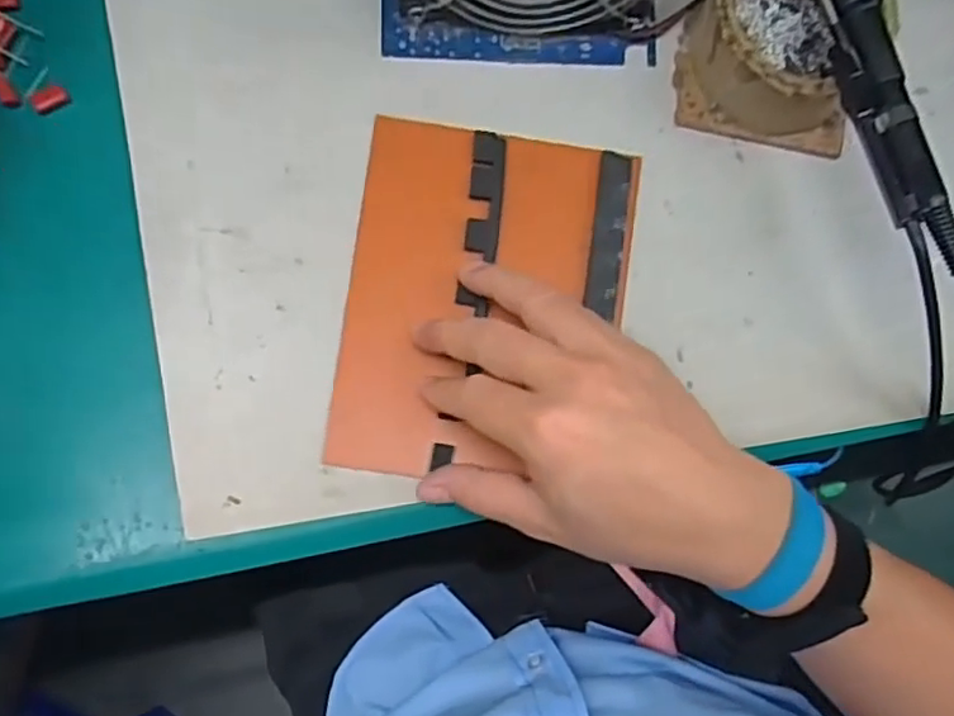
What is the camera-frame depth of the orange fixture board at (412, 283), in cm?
34.8
